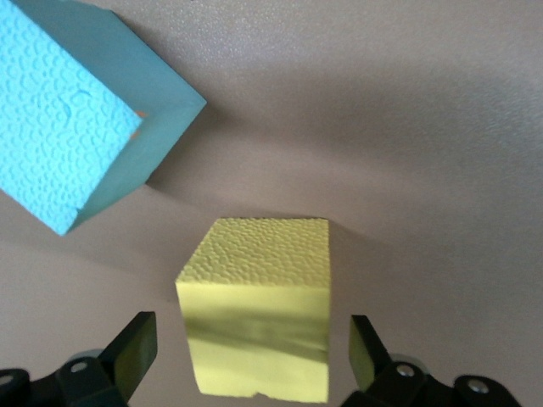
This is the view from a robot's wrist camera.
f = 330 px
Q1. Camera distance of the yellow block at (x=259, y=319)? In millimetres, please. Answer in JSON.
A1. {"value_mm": 128}

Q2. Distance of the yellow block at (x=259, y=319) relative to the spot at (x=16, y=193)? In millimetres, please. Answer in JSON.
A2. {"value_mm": 100}

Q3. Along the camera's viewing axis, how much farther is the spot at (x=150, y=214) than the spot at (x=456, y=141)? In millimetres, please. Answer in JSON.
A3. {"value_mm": 35}

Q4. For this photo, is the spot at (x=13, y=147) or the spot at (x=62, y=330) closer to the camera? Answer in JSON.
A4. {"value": "spot at (x=13, y=147)"}

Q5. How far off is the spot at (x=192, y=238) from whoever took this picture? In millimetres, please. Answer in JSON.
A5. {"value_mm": 188}

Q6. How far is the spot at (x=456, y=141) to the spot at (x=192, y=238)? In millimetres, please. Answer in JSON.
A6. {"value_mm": 144}

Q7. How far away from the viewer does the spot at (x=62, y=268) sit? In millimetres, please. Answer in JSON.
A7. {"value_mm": 208}

